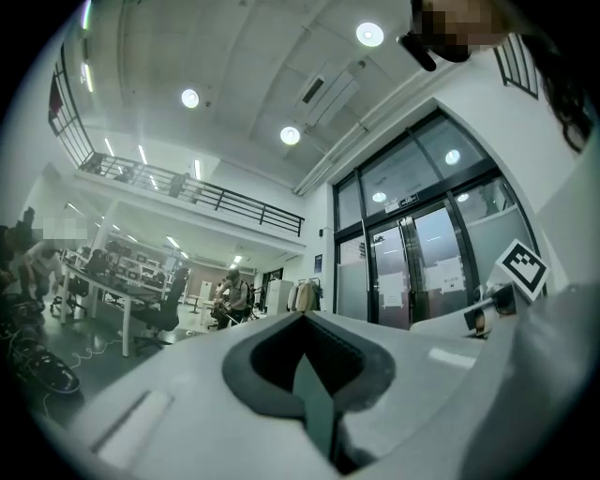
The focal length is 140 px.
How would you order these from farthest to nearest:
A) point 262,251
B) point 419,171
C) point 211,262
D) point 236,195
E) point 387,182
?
1. point 211,262
2. point 262,251
3. point 236,195
4. point 387,182
5. point 419,171

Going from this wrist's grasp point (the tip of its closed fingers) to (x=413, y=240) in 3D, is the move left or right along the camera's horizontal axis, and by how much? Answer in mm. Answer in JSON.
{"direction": "right", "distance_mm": 1738}

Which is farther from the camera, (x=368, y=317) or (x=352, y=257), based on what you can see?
(x=352, y=257)

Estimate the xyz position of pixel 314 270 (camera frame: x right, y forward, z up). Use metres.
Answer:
(0.334, 3.389, -0.718)

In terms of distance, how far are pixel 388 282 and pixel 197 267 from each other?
24.618 feet

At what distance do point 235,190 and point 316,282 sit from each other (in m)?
3.305

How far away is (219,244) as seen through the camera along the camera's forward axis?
12.933 feet

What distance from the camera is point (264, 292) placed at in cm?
697.2

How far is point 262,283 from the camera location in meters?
7.304

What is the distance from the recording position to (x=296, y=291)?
3117mm

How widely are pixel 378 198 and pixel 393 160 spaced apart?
944 millimetres

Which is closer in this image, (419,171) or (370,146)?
(419,171)

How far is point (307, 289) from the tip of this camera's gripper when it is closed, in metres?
2.850

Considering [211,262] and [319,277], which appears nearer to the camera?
[319,277]

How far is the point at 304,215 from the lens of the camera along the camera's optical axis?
465.5 cm

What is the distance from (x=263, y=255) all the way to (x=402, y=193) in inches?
172.72

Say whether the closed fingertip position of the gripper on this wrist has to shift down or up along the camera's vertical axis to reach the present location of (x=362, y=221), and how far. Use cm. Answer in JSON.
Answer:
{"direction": "up", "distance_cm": 46.0}

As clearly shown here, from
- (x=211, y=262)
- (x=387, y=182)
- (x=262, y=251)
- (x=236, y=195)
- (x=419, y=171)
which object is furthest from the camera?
(x=211, y=262)

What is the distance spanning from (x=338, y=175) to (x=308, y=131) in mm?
1517

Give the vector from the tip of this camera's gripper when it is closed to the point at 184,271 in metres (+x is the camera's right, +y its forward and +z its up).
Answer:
(-1.511, 1.387, -0.338)

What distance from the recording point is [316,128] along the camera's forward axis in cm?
335.7

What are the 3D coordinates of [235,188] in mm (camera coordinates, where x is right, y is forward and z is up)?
(-1877, 3729, 1513)

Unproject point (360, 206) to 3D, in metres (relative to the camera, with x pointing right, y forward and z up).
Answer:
(1.325, 2.953, 0.768)

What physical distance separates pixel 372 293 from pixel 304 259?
2127 millimetres

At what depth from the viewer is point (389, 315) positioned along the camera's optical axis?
185.0 centimetres

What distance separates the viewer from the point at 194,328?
2762 mm

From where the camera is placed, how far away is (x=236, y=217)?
3232 millimetres
